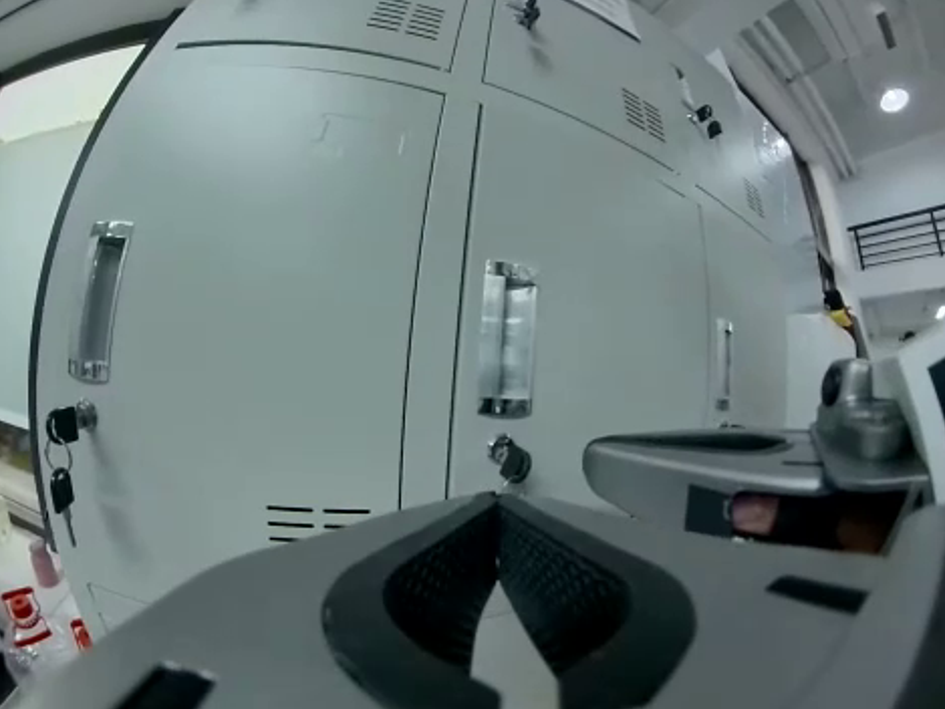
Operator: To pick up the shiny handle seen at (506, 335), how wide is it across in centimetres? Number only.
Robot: 4.1
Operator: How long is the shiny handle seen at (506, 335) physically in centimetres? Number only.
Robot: 11.2
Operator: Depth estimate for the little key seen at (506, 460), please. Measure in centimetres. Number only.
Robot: 19.8
